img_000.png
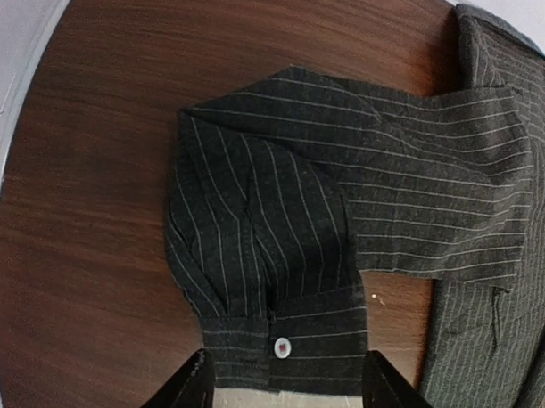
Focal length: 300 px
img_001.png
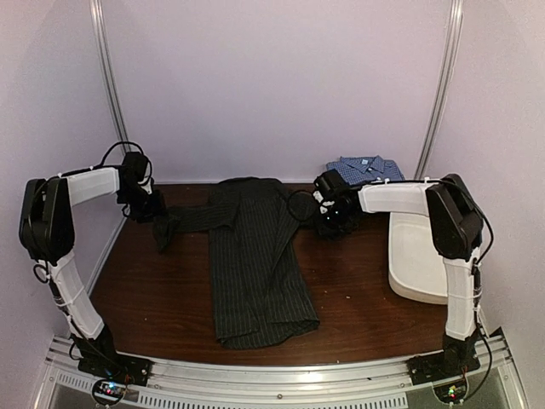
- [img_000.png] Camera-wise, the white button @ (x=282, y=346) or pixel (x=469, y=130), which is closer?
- The white button @ (x=282, y=346)
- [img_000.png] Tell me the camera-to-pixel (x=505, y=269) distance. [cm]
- 19.0 centimeters
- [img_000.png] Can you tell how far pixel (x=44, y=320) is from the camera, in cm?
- 15.4 centimeters
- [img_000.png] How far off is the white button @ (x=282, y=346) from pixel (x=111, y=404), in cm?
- 13.5 centimeters
